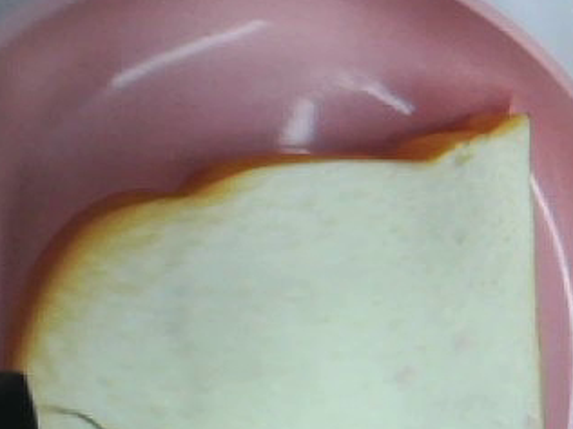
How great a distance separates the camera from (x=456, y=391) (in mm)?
213

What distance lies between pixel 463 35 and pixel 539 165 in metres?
0.045

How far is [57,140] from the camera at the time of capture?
0.624ft

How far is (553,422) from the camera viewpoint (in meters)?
0.251

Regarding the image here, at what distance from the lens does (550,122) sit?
225 mm

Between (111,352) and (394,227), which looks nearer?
(111,352)

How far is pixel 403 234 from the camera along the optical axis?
204 millimetres

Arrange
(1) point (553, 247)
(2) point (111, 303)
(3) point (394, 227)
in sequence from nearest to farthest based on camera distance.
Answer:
(2) point (111, 303) → (3) point (394, 227) → (1) point (553, 247)

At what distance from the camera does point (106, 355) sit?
7.13 inches

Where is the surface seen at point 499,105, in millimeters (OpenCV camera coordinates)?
(54, -28, 225)

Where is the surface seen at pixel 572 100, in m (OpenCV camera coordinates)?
(0.071, -0.029, 0.217)

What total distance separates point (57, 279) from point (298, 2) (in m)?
0.078

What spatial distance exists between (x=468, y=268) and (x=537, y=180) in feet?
0.129

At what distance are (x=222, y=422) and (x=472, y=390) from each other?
0.211 feet

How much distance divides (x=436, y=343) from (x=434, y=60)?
0.227ft

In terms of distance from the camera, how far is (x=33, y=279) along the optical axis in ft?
0.609

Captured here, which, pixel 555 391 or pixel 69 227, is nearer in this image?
pixel 69 227

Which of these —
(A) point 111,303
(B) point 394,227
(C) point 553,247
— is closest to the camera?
(A) point 111,303

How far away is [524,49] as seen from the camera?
211 mm

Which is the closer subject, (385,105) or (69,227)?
(69,227)

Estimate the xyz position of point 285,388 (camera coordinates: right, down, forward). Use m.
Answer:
(0.000, 0.037, 0.191)

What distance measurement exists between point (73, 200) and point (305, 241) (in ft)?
0.162

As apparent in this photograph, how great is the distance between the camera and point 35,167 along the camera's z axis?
0.620ft
